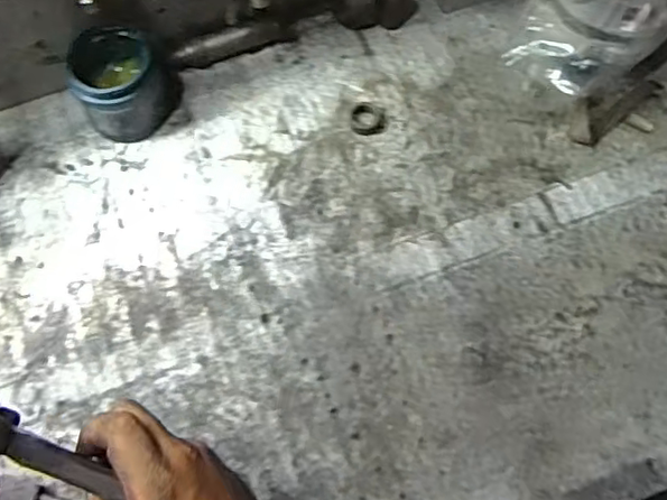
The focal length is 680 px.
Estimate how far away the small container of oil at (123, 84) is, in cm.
73.5
